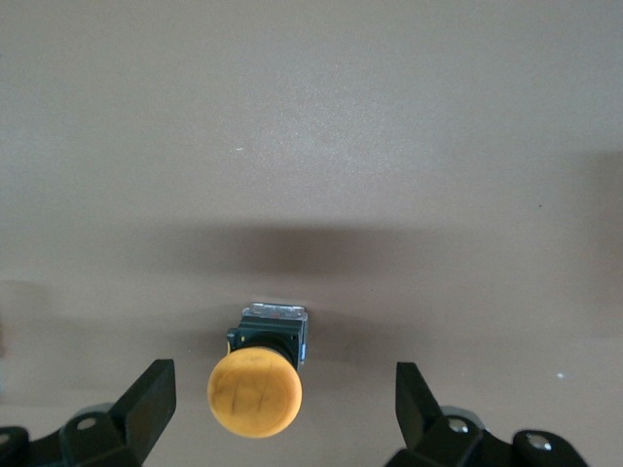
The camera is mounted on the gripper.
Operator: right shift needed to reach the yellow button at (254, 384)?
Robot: Nope.
